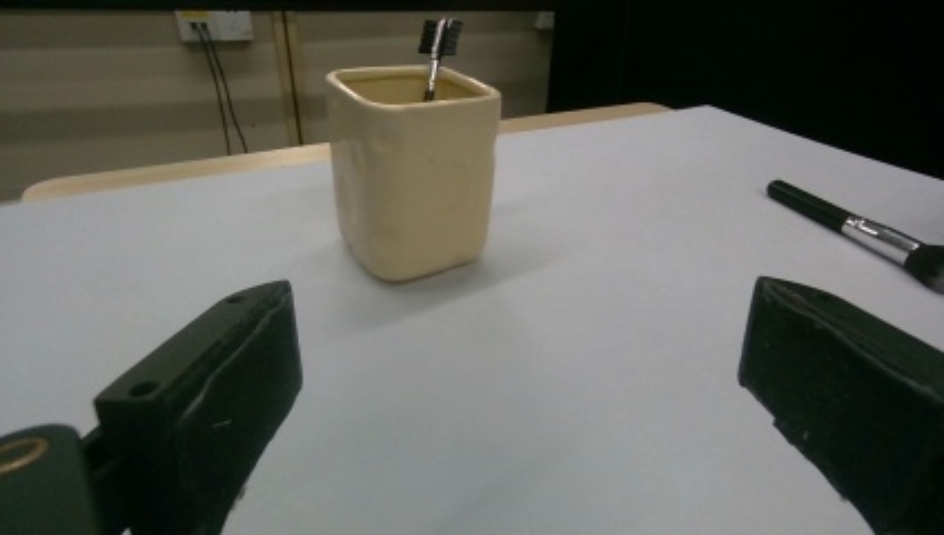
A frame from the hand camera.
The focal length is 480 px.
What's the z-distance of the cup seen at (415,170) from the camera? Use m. 0.252 m
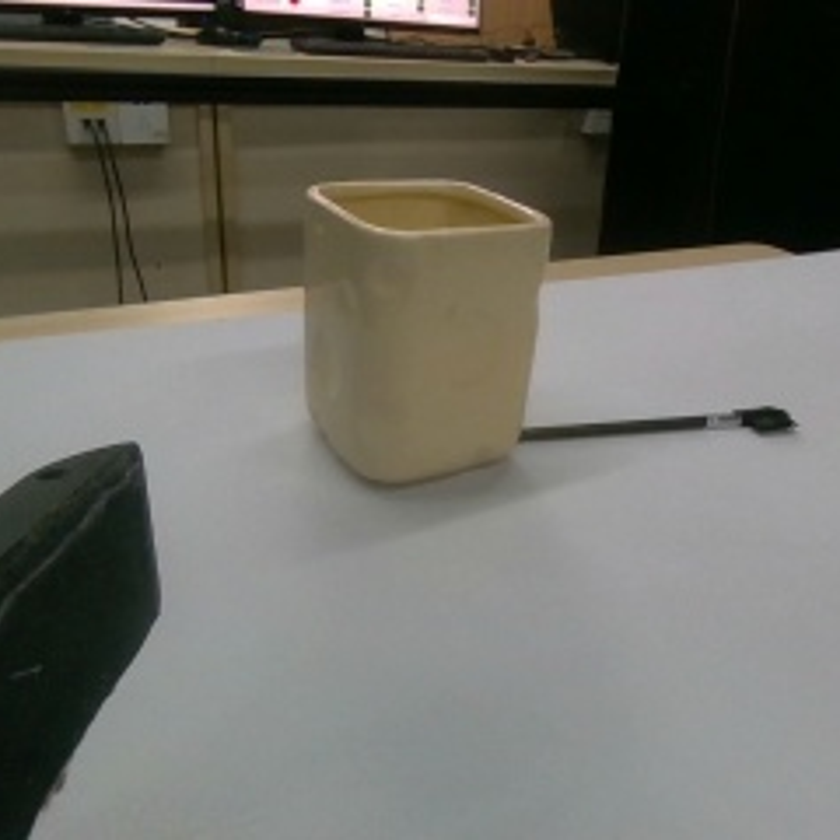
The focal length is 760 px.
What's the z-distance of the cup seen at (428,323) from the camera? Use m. 0.280 m
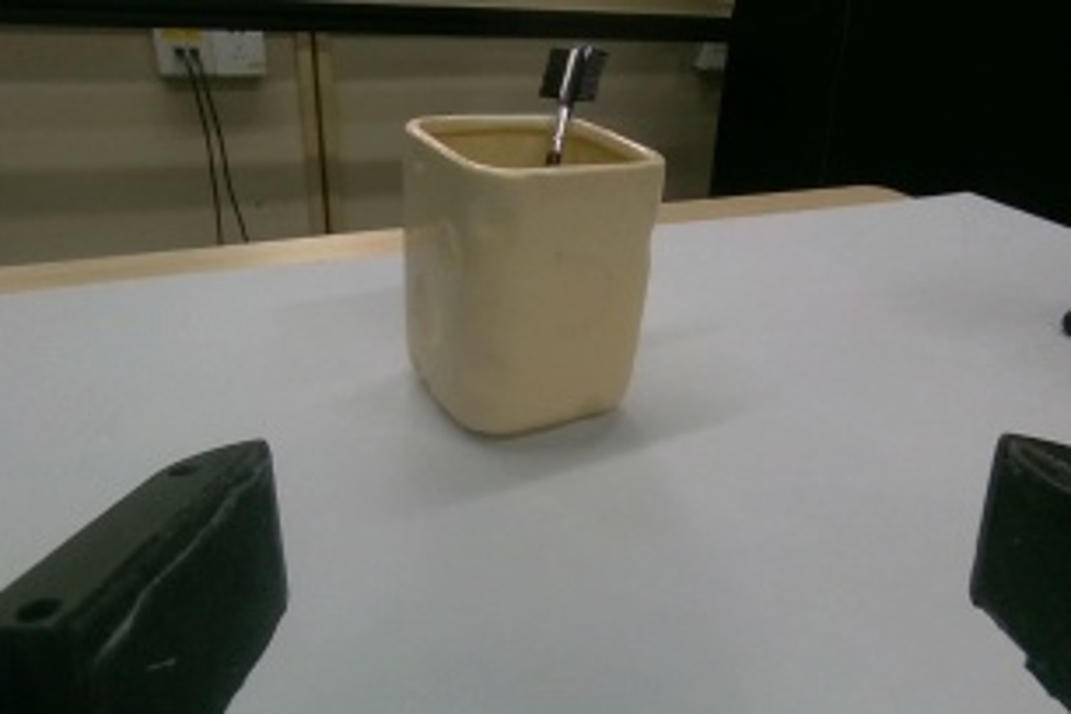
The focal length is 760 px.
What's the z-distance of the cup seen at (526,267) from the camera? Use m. 0.263 m
